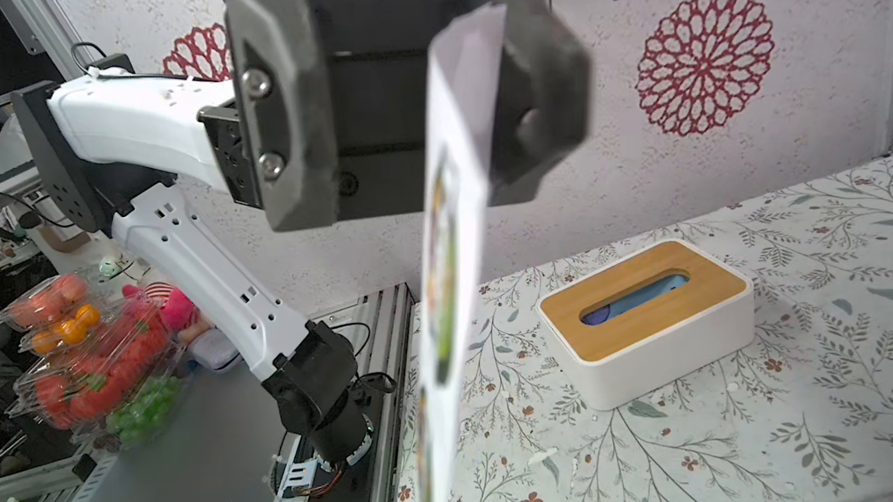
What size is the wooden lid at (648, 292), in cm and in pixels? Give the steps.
Actual span ≈ 17.0 cm
Opposite edges: (560, 334), (713, 262)
Span in pixels = √((713 - 560)² + (334 - 262)²) = 169 px
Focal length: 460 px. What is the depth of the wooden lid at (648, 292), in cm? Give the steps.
Distance = focal length · actual span / span in pixels = 460 · 17.0 / 169 = 46.3 cm
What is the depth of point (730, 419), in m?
0.40
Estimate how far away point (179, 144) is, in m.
0.32
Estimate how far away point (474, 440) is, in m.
0.49
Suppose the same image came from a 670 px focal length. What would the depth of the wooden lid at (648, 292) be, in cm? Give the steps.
Distance = focal length · actual span / span in pixels = 670 · 17.0 / 169 = 67.4 cm
